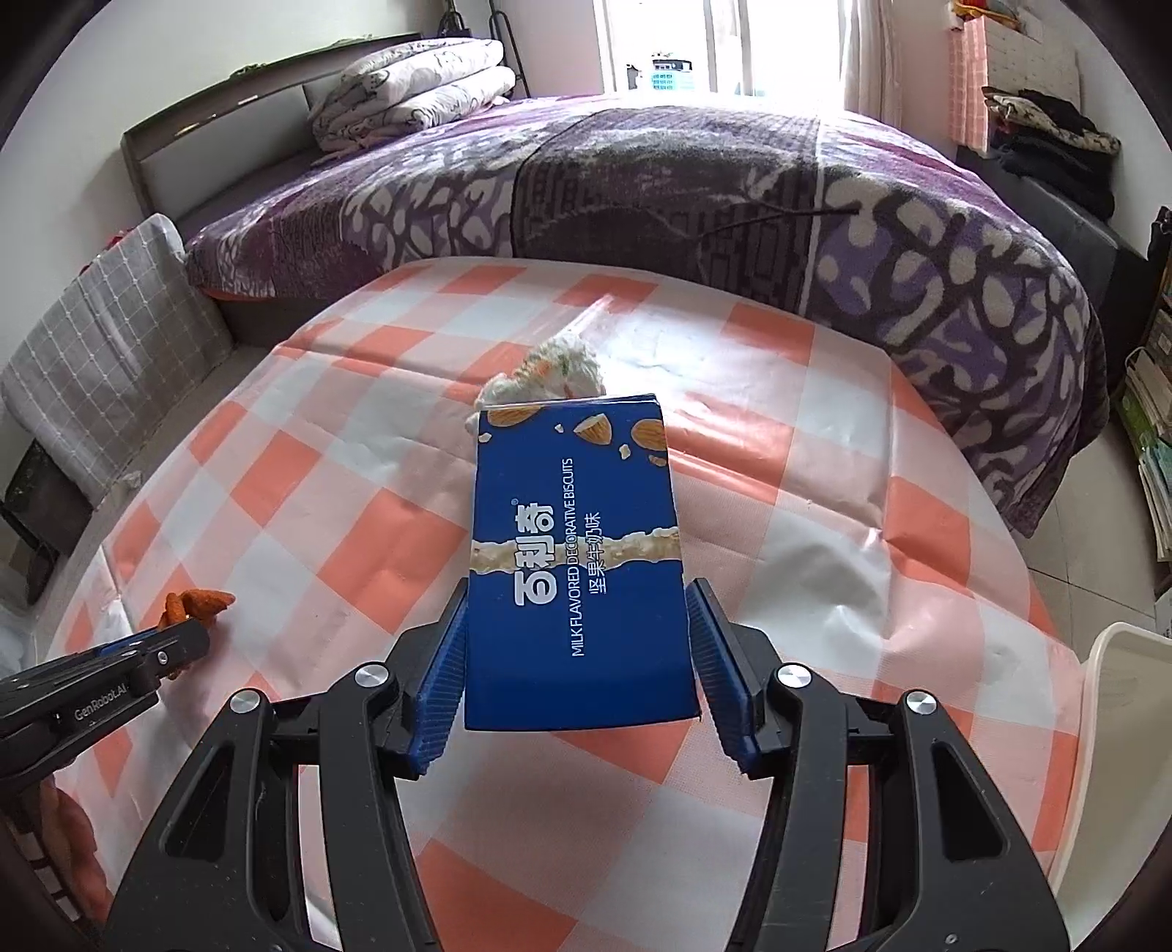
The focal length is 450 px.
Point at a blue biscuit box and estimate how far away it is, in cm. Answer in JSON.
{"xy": [578, 556], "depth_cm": 10.9}
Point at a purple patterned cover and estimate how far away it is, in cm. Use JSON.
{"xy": [659, 191], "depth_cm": 29.7}
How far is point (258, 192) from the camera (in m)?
1.052
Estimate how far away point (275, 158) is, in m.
1.043
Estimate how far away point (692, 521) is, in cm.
16.9
